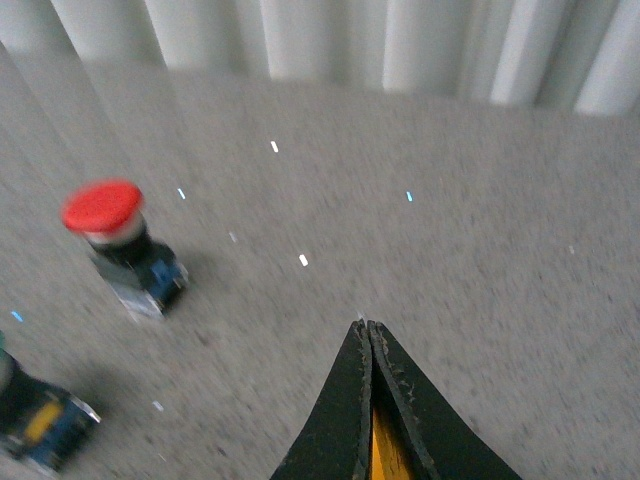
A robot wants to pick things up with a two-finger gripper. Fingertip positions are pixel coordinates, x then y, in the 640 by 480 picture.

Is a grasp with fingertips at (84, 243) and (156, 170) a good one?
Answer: No

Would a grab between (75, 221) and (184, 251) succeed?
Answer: Yes

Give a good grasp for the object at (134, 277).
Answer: [[69, 269], [175, 219]]

